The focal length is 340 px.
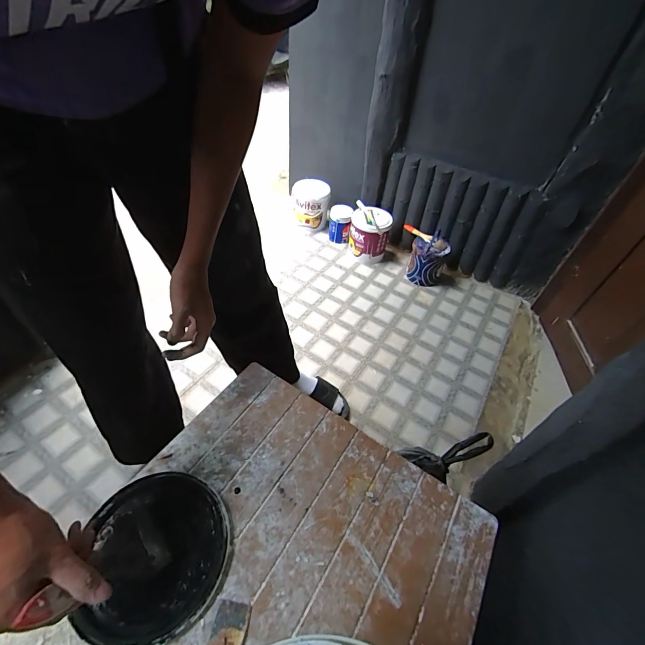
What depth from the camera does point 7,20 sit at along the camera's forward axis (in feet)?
0.733

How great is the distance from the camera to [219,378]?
1.129 meters

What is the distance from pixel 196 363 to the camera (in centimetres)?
115.4

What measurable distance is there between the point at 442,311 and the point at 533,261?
39.9 centimetres

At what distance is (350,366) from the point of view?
47.89 inches

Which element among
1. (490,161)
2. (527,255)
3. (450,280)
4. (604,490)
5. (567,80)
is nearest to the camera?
(604,490)

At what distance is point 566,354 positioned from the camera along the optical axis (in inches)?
51.43

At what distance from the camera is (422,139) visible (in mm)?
1338

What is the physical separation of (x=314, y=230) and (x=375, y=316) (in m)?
0.618

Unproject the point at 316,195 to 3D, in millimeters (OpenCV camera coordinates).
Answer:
(-31, -619, 1624)

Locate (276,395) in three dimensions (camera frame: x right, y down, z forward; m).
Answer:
(-0.080, 0.124, 0.602)

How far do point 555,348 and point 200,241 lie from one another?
4.715 feet

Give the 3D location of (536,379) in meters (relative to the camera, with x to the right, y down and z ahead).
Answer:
(0.798, 0.209, 1.305)

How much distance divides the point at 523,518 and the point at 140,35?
35.50 inches

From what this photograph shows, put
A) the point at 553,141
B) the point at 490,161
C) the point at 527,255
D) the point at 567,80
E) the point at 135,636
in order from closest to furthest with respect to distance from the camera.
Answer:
the point at 135,636, the point at 567,80, the point at 553,141, the point at 490,161, the point at 527,255

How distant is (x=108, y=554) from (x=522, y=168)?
1498 mm

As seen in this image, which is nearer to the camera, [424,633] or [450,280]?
[424,633]

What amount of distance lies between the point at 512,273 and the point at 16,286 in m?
1.591

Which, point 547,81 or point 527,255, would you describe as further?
point 527,255

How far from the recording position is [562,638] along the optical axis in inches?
18.16

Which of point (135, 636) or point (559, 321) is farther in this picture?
point (559, 321)

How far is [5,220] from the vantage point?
15.35 inches

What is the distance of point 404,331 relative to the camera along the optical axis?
1345 millimetres
